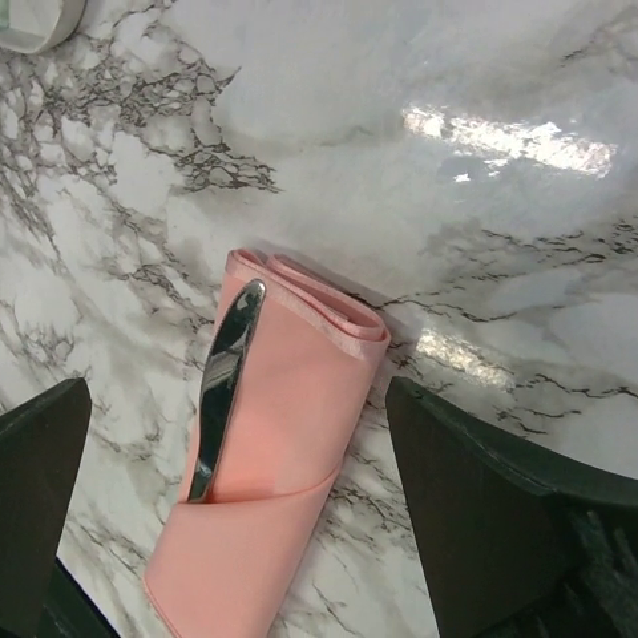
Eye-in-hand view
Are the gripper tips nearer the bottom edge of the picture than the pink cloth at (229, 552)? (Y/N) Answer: N
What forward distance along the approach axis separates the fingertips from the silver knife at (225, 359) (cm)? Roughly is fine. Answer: 7
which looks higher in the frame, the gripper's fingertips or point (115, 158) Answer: point (115, 158)
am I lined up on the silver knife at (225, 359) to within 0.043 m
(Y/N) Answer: N
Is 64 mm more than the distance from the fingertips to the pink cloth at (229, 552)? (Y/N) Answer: N
